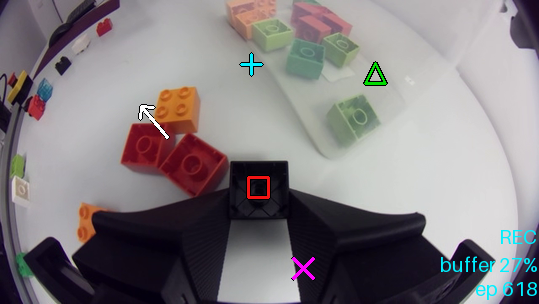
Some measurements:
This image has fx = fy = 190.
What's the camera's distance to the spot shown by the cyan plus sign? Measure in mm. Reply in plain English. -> Maybe 179 mm.
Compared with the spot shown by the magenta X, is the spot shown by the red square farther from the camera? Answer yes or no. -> Yes.
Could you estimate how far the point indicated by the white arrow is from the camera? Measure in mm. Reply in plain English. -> The point indicated by the white arrow sits about 153 mm away.
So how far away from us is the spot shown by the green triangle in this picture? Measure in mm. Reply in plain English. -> 187 mm from the camera.
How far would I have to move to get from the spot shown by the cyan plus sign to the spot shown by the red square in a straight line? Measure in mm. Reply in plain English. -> About 130 mm apart.
